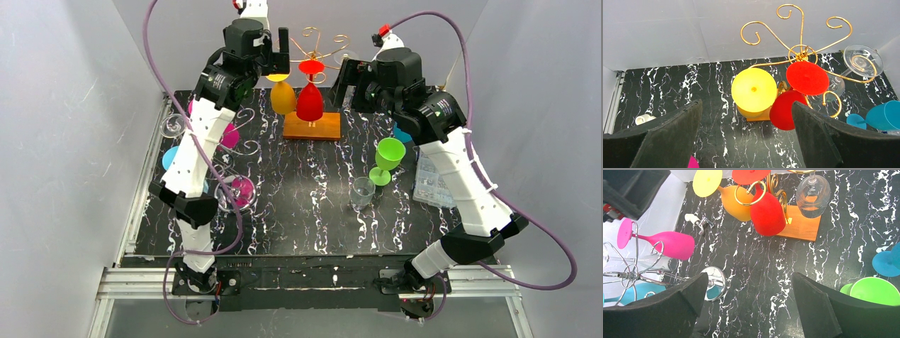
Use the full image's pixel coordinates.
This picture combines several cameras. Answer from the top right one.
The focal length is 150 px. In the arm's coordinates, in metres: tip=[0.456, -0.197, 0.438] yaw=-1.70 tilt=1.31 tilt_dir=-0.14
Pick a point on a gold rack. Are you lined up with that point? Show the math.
Gold rack: pixel (801, 53)
Going straight down, the gripper lands at: (740, 140)
Offset right in the image ≈ 0.106 m
Offset up in the image ≈ 0.128 m
Image right, in the arm's axes = (cos(yaw), sin(yaw)) = (cos(-1.70), sin(-1.70)) = (-0.129, -0.992)
Image up, in the arm's axes = (-sin(yaw), cos(yaw)) = (0.992, -0.129)
Move = offset right * image right + offset up * image up = 0.106 * (-0.129, -0.992) + 0.128 * (0.992, -0.129) = (0.113, -0.122) m
New position = tip + move = (0.456, -0.197) + (0.113, -0.122) = (0.569, -0.319) m
Length of the move = sqrt(0.113^2 + (-0.122)^2) = 0.166 m
Lined up (within 0.02 m)? 0.166 >= 0.02, so no
